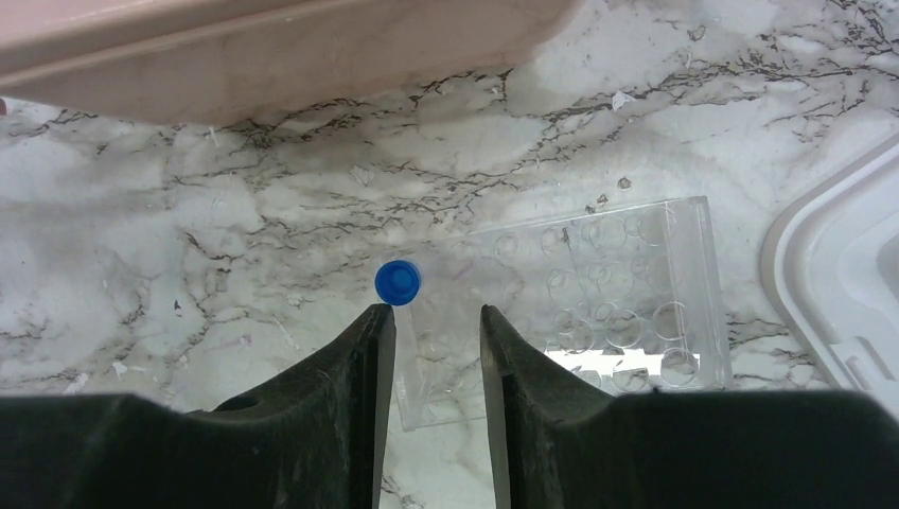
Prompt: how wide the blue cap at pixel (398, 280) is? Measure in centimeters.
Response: 1.3 centimeters

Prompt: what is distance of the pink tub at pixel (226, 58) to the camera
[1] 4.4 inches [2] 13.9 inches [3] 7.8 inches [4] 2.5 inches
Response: [1] 4.4 inches

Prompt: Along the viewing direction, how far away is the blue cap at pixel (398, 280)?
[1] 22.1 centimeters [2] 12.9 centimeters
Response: [2] 12.9 centimeters

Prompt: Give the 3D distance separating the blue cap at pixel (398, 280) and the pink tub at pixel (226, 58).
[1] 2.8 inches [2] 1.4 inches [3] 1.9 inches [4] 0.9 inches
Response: [1] 2.8 inches

